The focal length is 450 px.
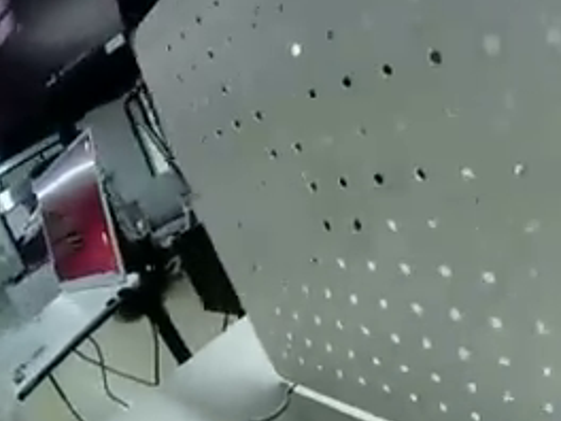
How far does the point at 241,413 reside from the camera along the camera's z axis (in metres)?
0.429

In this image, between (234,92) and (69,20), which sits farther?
(69,20)

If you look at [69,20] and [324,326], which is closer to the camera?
[324,326]

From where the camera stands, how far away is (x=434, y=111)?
0.600ft

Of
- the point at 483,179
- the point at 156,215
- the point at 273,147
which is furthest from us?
the point at 156,215

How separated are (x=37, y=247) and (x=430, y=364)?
527.3 centimetres

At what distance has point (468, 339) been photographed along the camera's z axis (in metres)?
0.218

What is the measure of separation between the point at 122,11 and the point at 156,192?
13.602ft

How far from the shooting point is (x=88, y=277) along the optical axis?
758 millimetres

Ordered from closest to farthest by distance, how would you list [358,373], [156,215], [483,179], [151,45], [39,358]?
[483,179]
[358,373]
[151,45]
[39,358]
[156,215]

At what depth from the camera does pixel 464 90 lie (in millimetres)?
168

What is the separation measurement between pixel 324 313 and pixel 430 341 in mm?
94

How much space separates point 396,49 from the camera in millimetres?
185

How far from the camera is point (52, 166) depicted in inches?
31.33

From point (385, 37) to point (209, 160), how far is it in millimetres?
193

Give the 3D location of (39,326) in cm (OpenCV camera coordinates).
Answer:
(-46.5, 18.1, 74.9)

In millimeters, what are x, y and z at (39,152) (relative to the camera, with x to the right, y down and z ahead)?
(-3647, -1121, 6137)

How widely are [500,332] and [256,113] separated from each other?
0.627 ft

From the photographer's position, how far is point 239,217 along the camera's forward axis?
35.1 centimetres

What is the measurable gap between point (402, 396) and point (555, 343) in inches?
5.57

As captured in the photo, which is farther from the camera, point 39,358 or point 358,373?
point 39,358

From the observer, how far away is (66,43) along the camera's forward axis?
21.55 inches

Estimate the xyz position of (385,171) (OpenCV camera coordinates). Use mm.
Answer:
(51, -20, 219)
